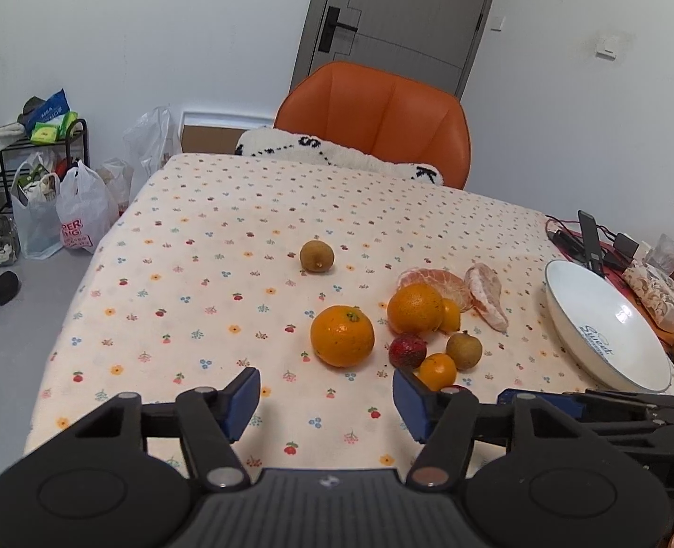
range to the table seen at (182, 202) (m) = 0.332
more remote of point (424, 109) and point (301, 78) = point (301, 78)
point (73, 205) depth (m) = 1.057
